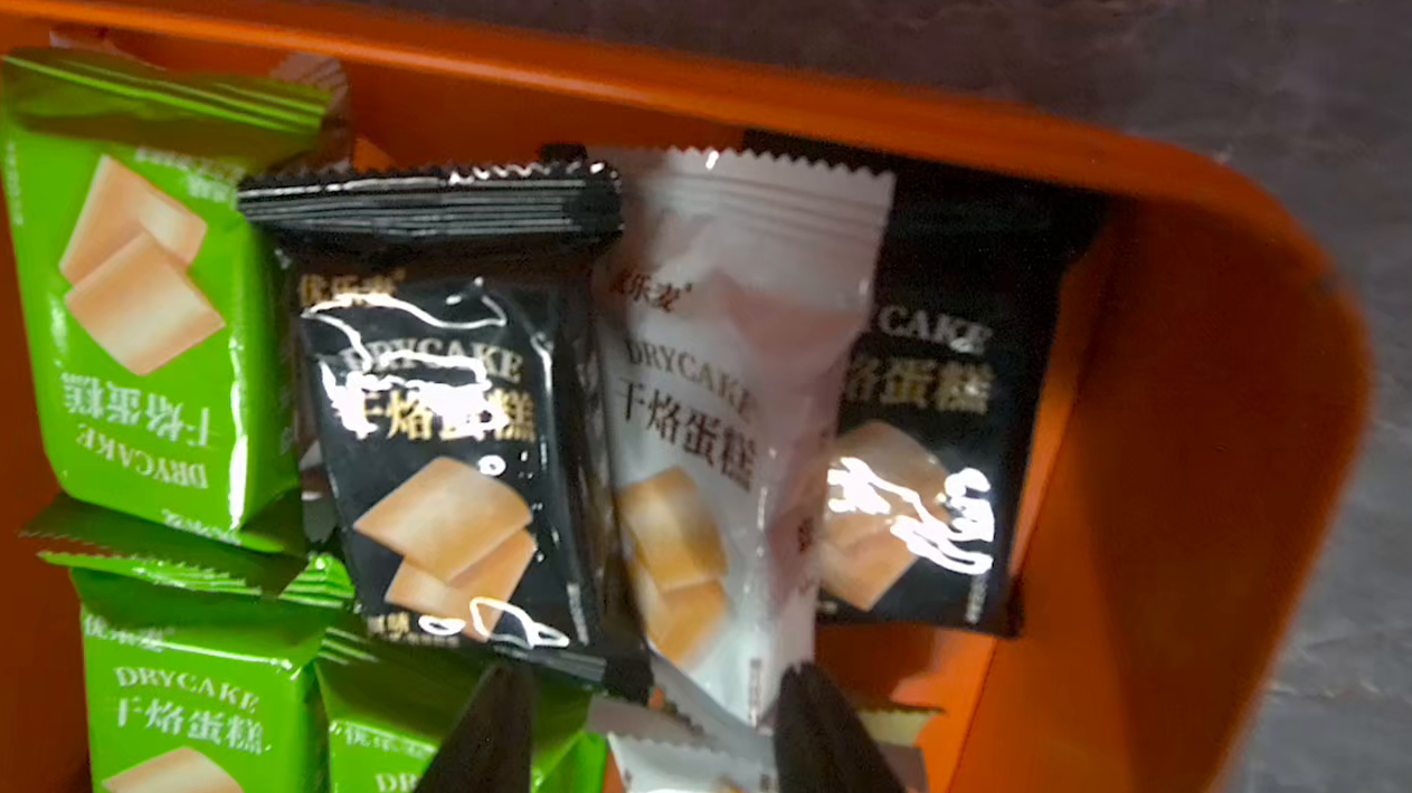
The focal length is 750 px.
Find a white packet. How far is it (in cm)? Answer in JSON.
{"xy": [736, 279], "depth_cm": 10.3}
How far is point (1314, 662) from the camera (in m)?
0.137
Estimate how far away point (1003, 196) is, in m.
0.110
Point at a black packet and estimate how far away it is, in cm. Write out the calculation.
Location: (437, 265)
Edges: (426, 169), (456, 644)
Apparent span = √((456 − 426)² + (644 − 169)²) = 476 px
Physical span ≈ 7.5 cm
Distance = focal length × physical span / apparent span = 750 × 7.5 / 476 = 11.8 cm
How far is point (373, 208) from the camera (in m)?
0.109
